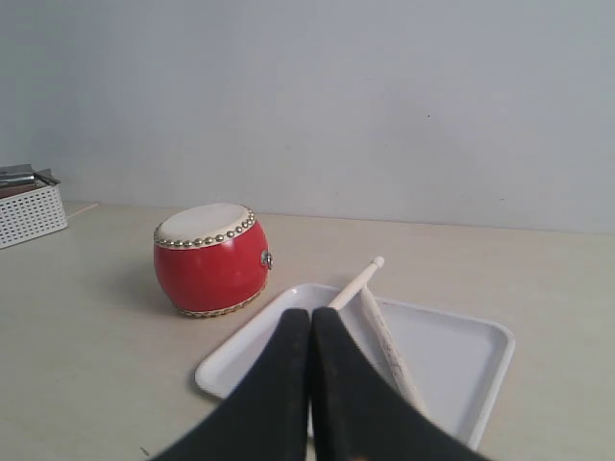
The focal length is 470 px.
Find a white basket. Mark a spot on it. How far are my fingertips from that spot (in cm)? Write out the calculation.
Where the fingertips would meet: at (312, 341), depth ≈ 12.0 cm
White basket: at (30, 212), depth ≈ 87.9 cm
Ahead = object depth − fingertip depth = 87.9 − 12.0 = 75.9 cm
Right of the fingertips ≈ -51.0 cm
Down from the fingertips ≈ -2.5 cm
Distance = √(ahead² + right² + down²) = √(75.9² + (-51.0)² + (-2.5)²) = 91.5 cm
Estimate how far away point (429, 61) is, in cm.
60.3
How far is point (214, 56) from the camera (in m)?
0.739
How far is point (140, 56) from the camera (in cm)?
80.2
